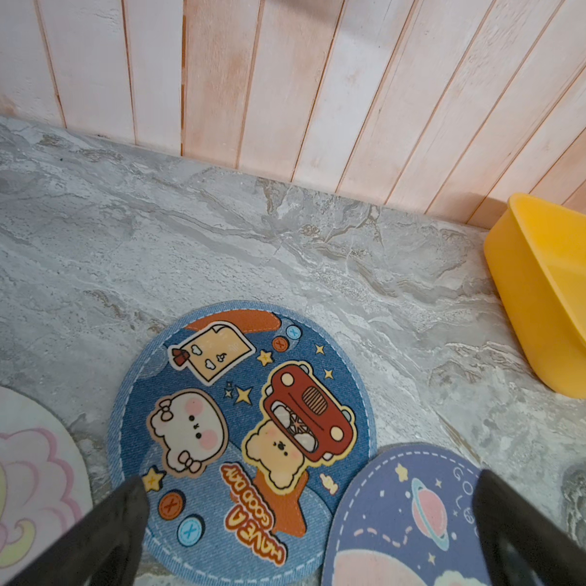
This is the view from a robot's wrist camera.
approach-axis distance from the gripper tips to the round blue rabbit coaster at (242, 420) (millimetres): 104
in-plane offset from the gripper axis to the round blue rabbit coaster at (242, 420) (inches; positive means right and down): [-1.9, 3.3]
